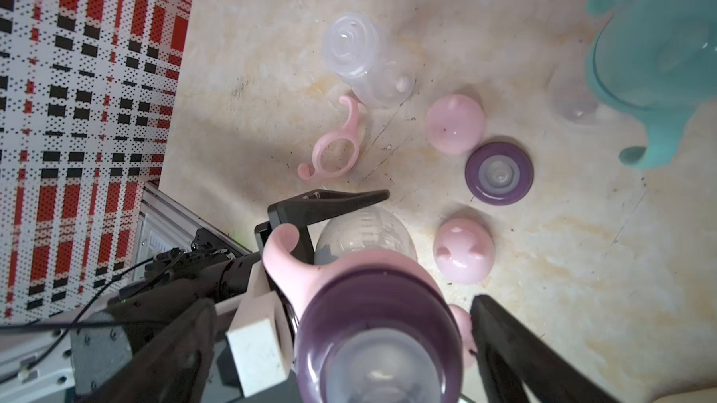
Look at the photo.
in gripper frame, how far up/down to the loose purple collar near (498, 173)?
Down 1.9 inches

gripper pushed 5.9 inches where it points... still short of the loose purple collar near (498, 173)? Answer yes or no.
Yes

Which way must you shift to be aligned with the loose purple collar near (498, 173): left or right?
Right

